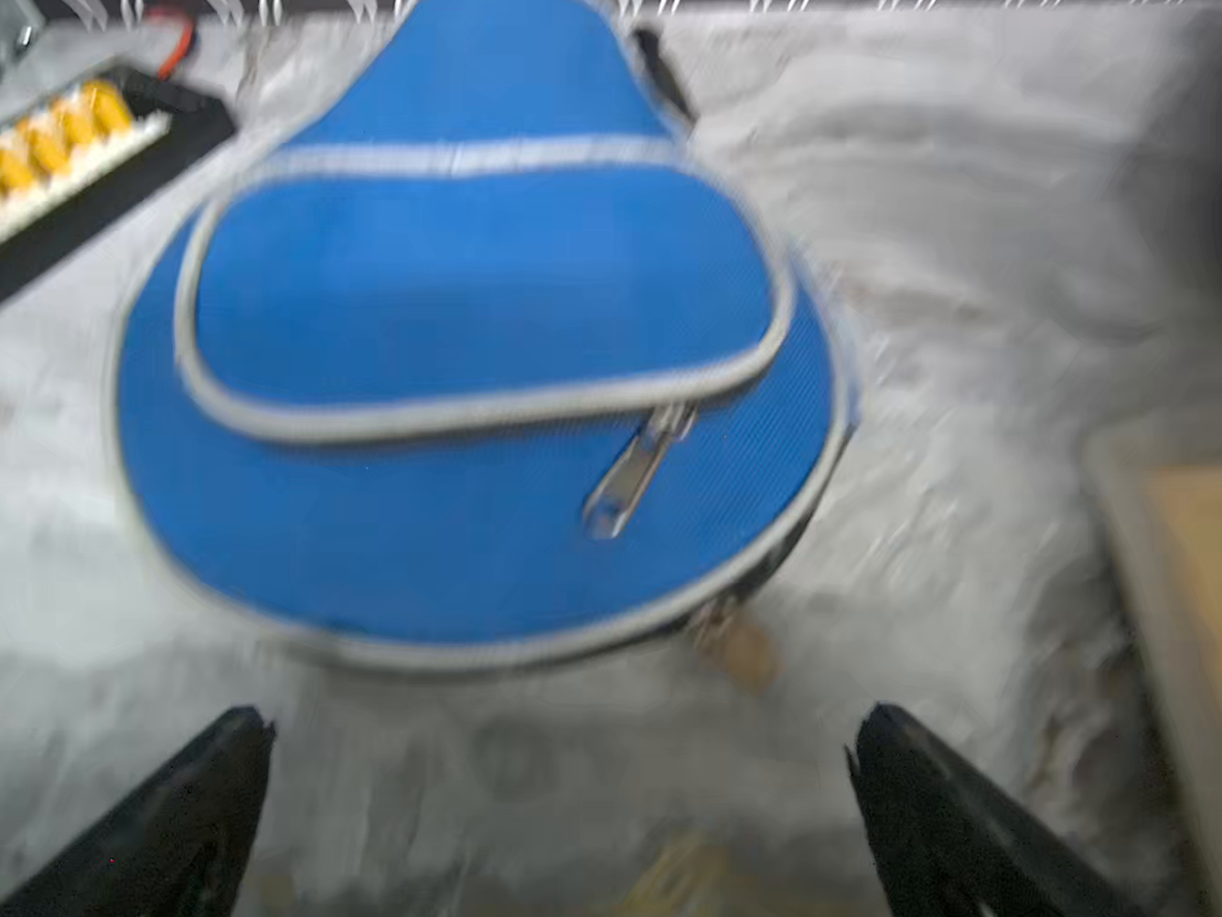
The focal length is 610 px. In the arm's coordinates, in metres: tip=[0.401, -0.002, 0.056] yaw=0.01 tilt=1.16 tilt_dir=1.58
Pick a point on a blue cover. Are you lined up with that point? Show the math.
Blue cover: pixel (466, 336)
Where the gripper would land if lowered vertically: (570, 802)
Error right in the picture ≈ -0.024 m
Error up in the picture ≈ 0.078 m
Picture right, in the arm's axes = (cos(yaw), sin(yaw)) = (cos(0.01), sin(0.01)) = (1.000, 0.010)
Picture up, in the arm's axes = (-sin(yaw), cos(yaw)) = (-0.010, 1.000)
Move = error right × picture right + error up × picture up = -0.024 × (1.000, 0.010) + 0.078 × (-0.010, 1.000) = (-0.025, 0.078) m
Goal = tip + move = (0.401, -0.002) + (-0.025, 0.078) = (0.376, 0.076) m
Length of the move = √((-0.025)² + 0.078²) = 0.082 m
Lined up (within 0.02 m)? 0.082 ≥ 0.02, so no
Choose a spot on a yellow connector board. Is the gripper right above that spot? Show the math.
Yellow connector board: pixel (16, 155)
Where the gripper would land if lowered vertically: (570, 802)
Error right in the picture ≈ -0.207 m
Error up in the picture ≈ 0.192 m
Picture right, in the arm's axes = (cos(yaw), sin(yaw)) = (cos(0.01), sin(0.01)) = (1.000, 0.010)
Picture up, in the arm's axes = (-sin(yaw), cos(yaw)) = (-0.010, 1.000)
Move = error right × picture right + error up × picture up = -0.207 × (1.000, 0.010) + 0.192 × (-0.010, 1.000) = (-0.209, 0.190) m
Goal = tip + move = (0.401, -0.002) + (-0.209, 0.190) = (0.192, 0.188) m
Length of the move = √((-0.209)² + 0.190²) = 0.282 m
Lined up (within 0.02 m)? 0.282 ≥ 0.02, so no
